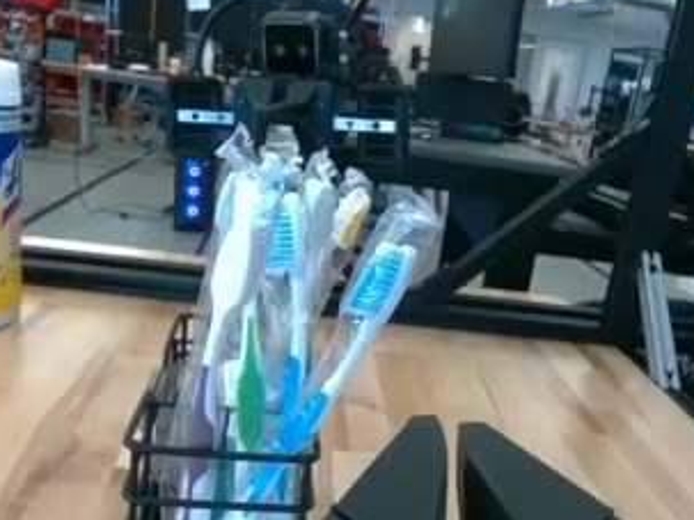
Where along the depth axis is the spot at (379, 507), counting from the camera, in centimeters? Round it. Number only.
8

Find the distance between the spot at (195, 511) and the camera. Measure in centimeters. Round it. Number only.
29

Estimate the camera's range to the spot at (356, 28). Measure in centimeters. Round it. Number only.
64

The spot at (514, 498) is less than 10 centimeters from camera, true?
Yep.

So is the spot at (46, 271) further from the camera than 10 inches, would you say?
Yep.

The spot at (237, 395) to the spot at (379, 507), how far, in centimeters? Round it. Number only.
20

